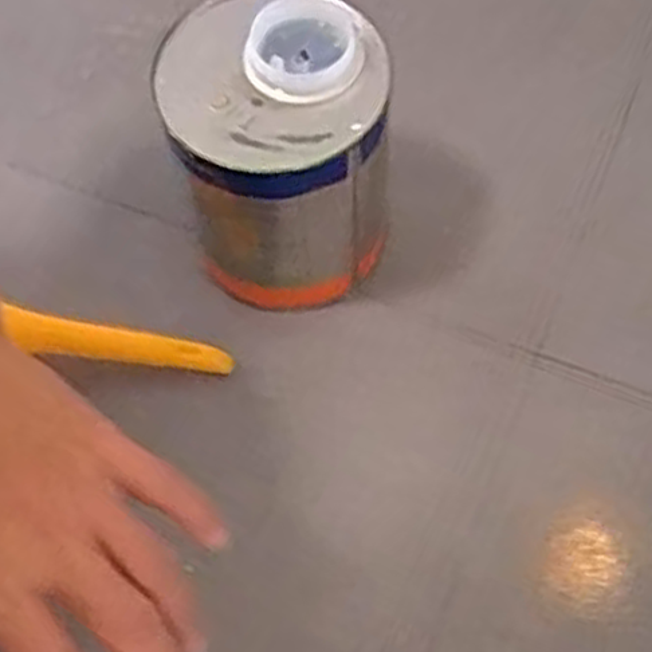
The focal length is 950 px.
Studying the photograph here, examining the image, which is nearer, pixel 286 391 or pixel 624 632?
pixel 624 632

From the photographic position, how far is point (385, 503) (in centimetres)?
45.5

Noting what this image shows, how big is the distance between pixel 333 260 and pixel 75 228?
15.5cm

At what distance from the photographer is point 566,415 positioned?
1.530ft

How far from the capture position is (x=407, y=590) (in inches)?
17.16

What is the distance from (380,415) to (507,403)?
64 millimetres

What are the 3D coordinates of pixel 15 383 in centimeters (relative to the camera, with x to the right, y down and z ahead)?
(-9.6, 1.8, 29.7)

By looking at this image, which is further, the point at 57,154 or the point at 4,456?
the point at 57,154

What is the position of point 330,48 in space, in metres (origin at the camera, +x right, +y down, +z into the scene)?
(0.002, -0.116, 0.405)

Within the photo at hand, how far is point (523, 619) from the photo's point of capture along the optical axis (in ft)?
1.40

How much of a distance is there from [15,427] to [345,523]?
0.20 m

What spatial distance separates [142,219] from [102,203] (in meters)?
0.03

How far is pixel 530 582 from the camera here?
1.421 feet

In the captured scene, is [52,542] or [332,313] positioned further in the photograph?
[332,313]

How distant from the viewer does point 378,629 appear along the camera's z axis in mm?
429

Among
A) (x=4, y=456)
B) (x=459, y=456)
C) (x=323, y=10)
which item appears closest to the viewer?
(x=4, y=456)

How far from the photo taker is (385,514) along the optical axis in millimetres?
453

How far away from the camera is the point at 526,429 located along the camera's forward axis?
0.47 metres

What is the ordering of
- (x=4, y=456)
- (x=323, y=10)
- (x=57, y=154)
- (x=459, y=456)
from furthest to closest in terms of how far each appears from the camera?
(x=57, y=154) → (x=459, y=456) → (x=323, y=10) → (x=4, y=456)

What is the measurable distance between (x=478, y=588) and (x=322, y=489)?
87mm

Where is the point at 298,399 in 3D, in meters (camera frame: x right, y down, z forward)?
(-0.014, 0.037, 0.482)

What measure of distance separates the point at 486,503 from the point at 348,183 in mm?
169

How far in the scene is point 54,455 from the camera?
11.75 inches
